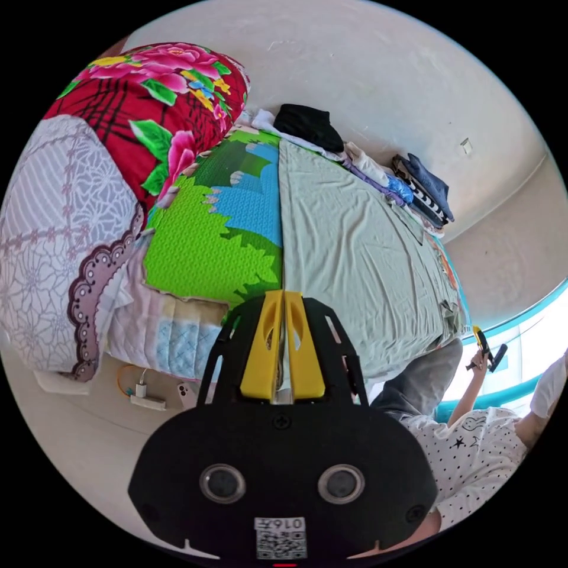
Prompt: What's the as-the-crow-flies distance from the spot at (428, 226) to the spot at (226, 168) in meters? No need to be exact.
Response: 1.24

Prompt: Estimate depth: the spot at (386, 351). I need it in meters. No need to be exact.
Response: 0.31

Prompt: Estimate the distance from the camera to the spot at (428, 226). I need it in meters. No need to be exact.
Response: 0.84

